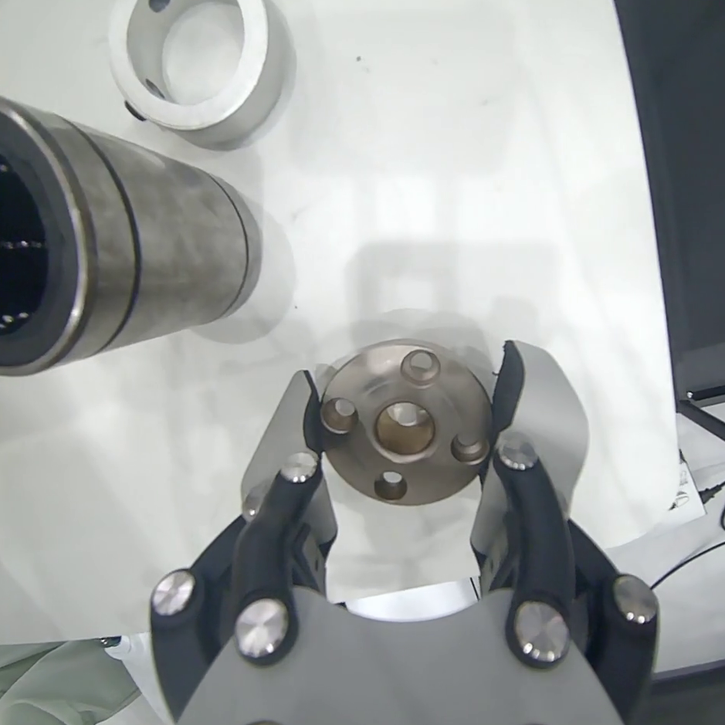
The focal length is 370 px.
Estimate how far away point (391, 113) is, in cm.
11.1
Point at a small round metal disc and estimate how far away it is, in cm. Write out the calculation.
Position in the image: (398, 461)
Edges: (406, 339), (406, 505)
Apparent size = 505 − 339 = 166 px
Actual size ≈ 5.3 cm
Depth = focal length × actual size / apparent size = 370 × 5.3 / 166 = 11.8 cm
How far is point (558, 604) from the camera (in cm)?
6.1
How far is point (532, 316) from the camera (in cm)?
12.6
